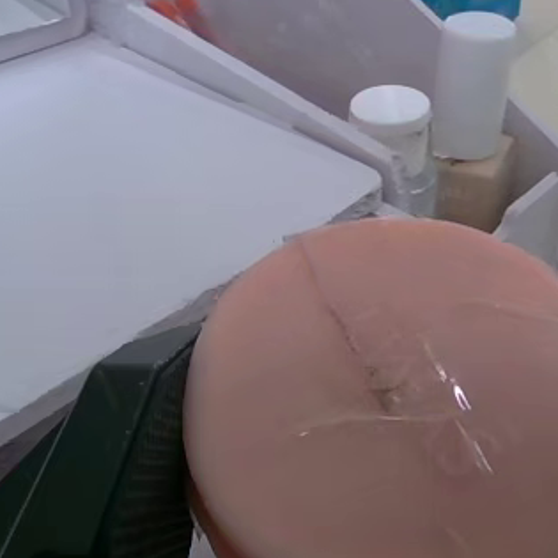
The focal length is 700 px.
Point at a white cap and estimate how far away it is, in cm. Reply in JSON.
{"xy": [392, 112], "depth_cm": 19.5}
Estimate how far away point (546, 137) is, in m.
0.254
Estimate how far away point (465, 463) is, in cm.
7.6
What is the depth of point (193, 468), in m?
0.078
